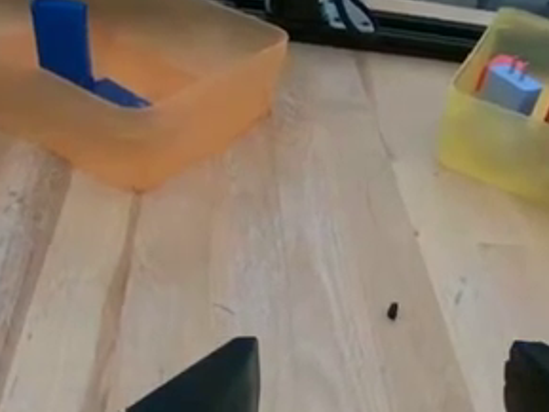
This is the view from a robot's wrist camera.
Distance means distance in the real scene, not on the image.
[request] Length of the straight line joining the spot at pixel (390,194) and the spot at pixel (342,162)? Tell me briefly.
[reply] The distance is about 4.9 centimeters.
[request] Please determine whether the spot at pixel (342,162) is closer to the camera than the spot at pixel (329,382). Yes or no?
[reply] No.
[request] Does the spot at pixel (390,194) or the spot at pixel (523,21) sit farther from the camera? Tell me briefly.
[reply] I think the spot at pixel (523,21).
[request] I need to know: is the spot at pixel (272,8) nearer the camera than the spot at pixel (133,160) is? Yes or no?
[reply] No.
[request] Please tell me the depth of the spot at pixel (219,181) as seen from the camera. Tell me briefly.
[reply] Roughly 44.1 centimeters.
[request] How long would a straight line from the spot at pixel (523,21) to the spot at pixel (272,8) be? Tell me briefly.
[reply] It comes to 26.0 centimeters.
